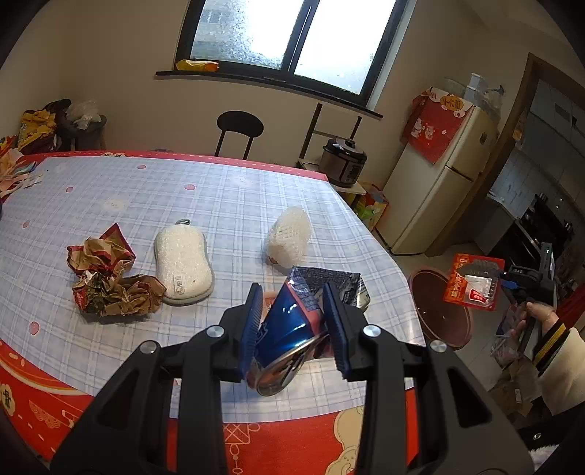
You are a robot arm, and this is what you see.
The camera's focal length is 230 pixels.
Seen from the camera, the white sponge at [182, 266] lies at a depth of 31 centimeters.
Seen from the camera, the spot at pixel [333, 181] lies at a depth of 137 centimeters.
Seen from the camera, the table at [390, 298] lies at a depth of 37 centimeters.
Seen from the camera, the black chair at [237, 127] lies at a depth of 100 centimeters.
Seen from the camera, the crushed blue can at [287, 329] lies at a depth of 10 centimeters.
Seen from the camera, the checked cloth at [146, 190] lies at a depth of 43 centimeters.
